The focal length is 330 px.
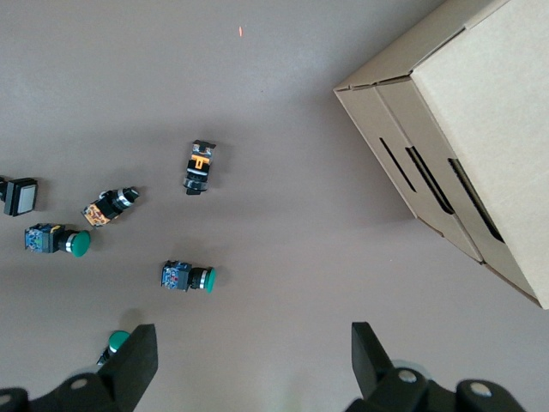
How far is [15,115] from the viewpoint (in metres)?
0.450

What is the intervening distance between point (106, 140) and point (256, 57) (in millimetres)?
240

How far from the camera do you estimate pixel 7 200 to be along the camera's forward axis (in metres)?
0.450

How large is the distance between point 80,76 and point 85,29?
59 mm

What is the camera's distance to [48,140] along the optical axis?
462mm

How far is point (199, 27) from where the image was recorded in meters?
0.433

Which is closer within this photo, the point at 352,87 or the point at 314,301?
the point at 352,87

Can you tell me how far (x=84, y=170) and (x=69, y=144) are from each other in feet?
0.132

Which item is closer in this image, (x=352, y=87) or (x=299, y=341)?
(x=352, y=87)

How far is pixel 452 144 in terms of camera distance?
244mm

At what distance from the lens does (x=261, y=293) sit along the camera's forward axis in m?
0.555

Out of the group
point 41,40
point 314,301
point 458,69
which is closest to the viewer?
point 458,69

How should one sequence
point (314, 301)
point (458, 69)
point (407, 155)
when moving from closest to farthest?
point (458, 69)
point (407, 155)
point (314, 301)

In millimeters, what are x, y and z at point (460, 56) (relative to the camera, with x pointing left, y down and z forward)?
(-125, -103, 224)

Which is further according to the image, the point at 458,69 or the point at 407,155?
the point at 407,155

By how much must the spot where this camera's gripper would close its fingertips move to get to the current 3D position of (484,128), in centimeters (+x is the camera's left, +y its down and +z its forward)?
(-16.1, -11.7, 7.5)

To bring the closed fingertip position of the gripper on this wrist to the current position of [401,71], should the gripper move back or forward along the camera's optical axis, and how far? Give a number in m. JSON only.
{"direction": "forward", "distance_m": 0.079}

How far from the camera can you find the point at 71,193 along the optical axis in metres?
0.486

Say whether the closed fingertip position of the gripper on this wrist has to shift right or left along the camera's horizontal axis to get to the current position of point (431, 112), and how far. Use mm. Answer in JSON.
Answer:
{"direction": "right", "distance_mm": 122}

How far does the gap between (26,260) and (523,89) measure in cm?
65.1

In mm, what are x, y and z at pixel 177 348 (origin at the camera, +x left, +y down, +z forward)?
(174, 246, 576)

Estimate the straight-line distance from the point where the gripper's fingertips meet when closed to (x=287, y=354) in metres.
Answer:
0.479

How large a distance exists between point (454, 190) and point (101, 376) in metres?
0.300

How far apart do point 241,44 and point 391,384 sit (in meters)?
0.444

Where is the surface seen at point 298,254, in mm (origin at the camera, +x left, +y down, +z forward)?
(-36, 76, 538)

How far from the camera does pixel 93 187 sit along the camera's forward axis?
485 mm

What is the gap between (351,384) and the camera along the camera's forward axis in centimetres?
62.5
